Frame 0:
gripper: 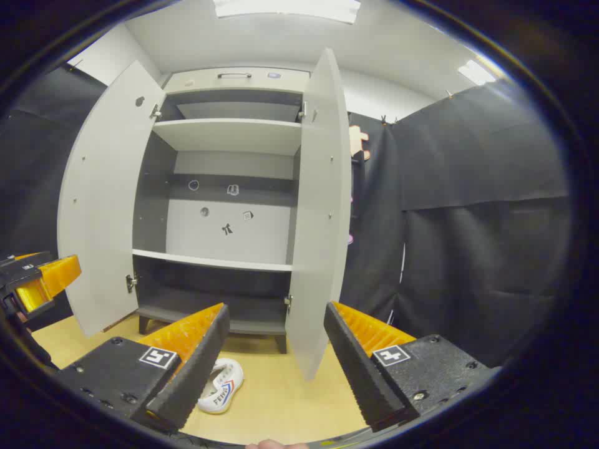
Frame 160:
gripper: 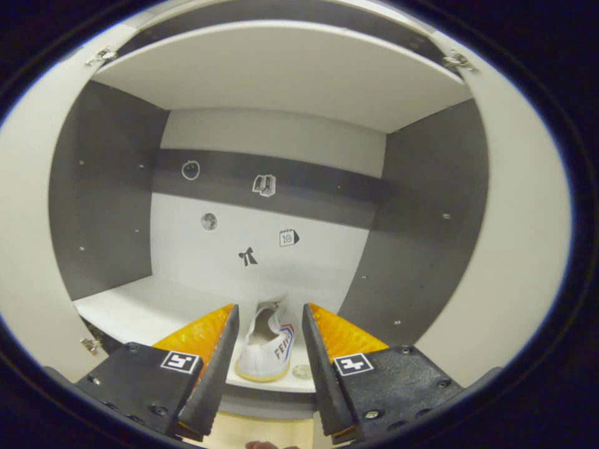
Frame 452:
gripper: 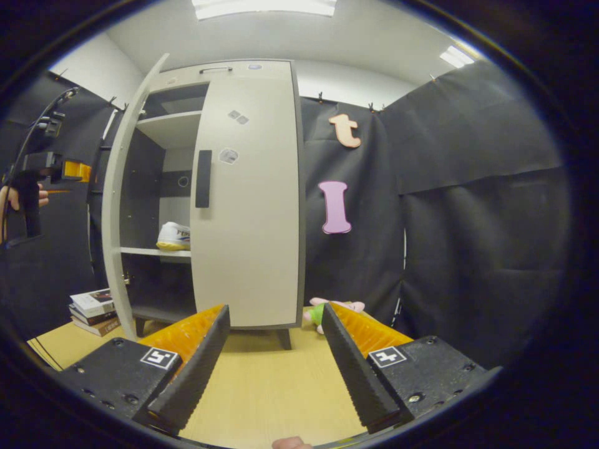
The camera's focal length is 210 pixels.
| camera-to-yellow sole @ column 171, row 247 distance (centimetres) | 41.0 |
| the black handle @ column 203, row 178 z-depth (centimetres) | 37.5 |
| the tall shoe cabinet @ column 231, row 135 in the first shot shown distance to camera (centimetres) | 57.7 |
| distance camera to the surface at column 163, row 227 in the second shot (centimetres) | 38.5 |
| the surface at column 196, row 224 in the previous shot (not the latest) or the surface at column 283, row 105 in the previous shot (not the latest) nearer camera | surface at column 283, row 105 in the previous shot (not the latest) |
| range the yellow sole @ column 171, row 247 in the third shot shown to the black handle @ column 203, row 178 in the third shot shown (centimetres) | 20.9 |
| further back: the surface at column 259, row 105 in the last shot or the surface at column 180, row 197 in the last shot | surface at column 180, row 197 in the last shot |
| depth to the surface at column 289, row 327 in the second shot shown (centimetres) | 27.0 |
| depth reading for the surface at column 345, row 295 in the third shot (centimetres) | 102.2 |
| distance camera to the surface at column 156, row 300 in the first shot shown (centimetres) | 47.4 |
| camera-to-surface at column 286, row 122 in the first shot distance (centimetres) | 51.9 |
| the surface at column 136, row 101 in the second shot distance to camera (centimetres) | 20.6 |
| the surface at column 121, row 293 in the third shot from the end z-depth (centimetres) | 33.4 |
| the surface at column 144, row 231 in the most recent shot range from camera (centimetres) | 52.2 |
